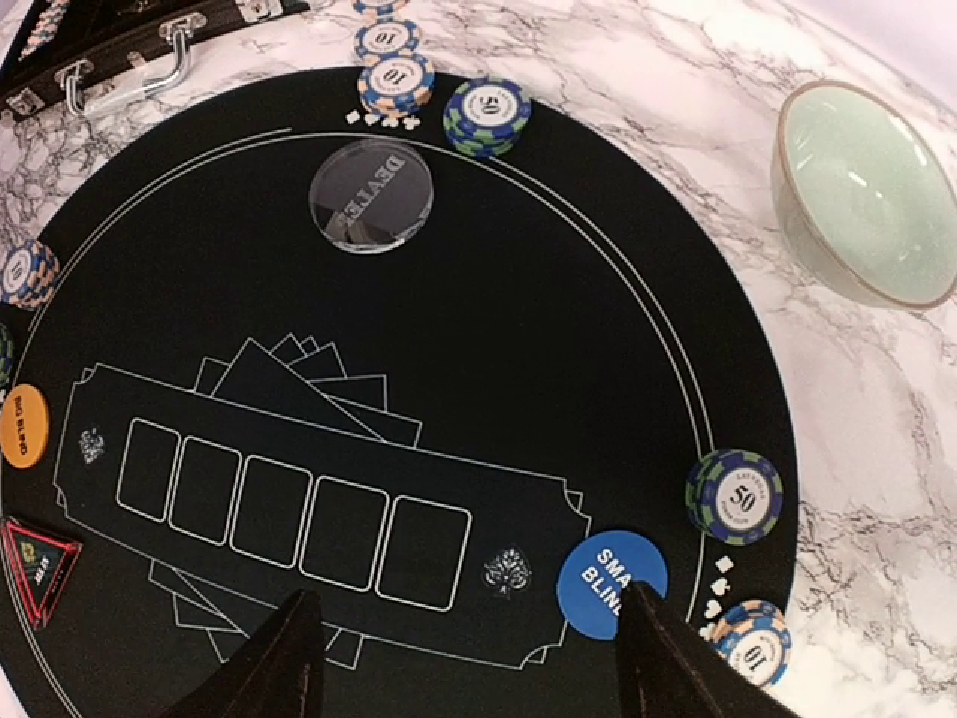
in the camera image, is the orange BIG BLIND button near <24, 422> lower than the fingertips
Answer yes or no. No.
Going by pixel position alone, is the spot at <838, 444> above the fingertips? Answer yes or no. Yes.
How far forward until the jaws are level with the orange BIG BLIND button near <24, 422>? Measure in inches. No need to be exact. 5 inches in the pointing direction.
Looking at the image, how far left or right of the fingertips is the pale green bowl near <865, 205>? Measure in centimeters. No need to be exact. For the pale green bowl near <865, 205>: 21 centimeters to the right.
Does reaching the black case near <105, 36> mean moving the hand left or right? Left.
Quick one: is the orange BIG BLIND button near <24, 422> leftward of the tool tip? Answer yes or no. Yes.
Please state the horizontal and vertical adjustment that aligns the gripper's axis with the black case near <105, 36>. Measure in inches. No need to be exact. To line the gripper up with the black case near <105, 36> in its own frame, it should move 10 inches to the left and 7 inches up.
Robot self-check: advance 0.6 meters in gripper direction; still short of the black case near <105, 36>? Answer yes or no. No.
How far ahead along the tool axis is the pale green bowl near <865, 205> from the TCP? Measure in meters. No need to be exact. 0.16 meters in the pointing direction.
